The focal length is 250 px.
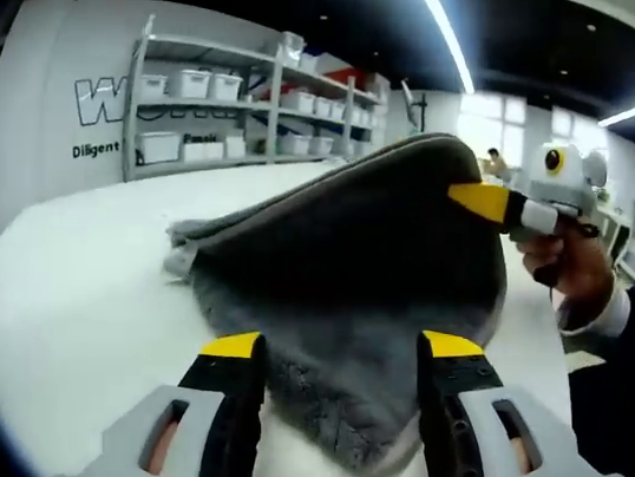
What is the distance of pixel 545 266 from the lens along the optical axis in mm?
165

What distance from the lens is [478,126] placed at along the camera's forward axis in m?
4.515

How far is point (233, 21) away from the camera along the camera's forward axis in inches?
82.71

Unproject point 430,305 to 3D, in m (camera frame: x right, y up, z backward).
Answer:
(0.092, -0.056, -0.187)

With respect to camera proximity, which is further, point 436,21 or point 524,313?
point 436,21

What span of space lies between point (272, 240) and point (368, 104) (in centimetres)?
532.4

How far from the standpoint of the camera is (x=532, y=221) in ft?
0.453

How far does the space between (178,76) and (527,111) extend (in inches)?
248.94

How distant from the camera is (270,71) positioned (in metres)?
2.578

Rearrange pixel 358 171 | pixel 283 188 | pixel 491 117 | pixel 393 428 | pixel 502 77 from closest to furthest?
pixel 393 428 < pixel 358 171 < pixel 283 188 < pixel 502 77 < pixel 491 117

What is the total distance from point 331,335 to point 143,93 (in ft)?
7.524

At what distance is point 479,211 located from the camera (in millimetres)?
155

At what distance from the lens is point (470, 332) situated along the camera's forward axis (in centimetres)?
15.8

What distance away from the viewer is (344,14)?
2.309 meters

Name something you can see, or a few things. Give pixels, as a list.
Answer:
- white table [63, 285]
- grey towel [345, 249]

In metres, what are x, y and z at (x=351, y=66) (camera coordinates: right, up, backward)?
(0.624, 3.492, -4.230)

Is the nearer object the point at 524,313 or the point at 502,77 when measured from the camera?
the point at 524,313

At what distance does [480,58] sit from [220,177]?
15.571 ft
